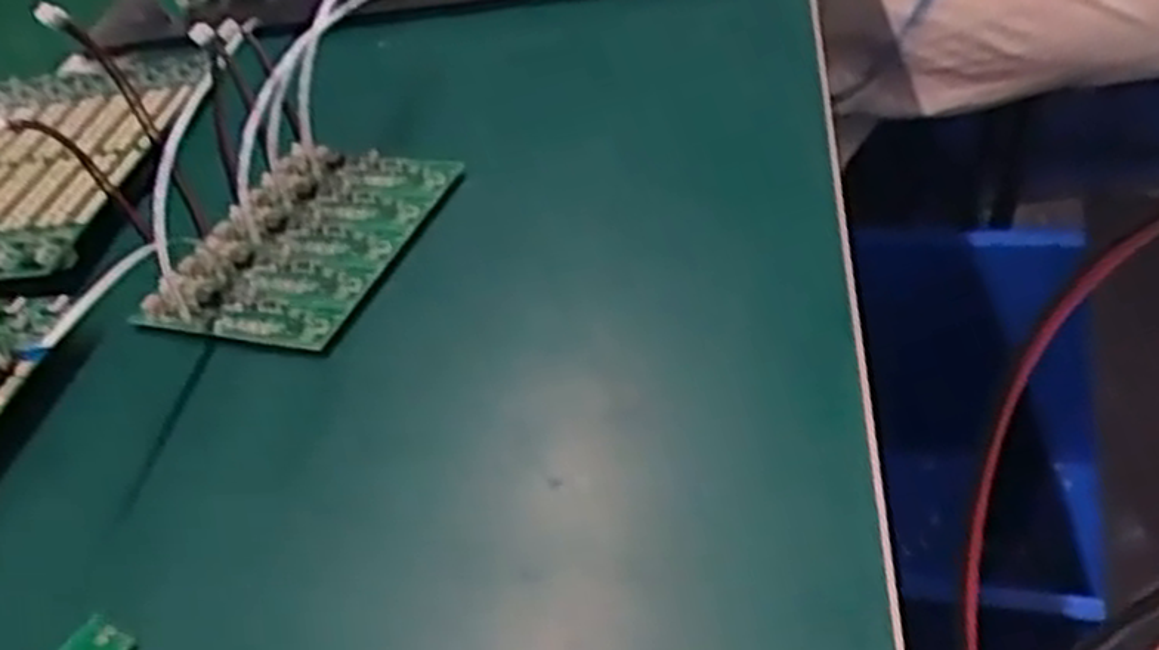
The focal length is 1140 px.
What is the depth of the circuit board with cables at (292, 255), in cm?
42.1
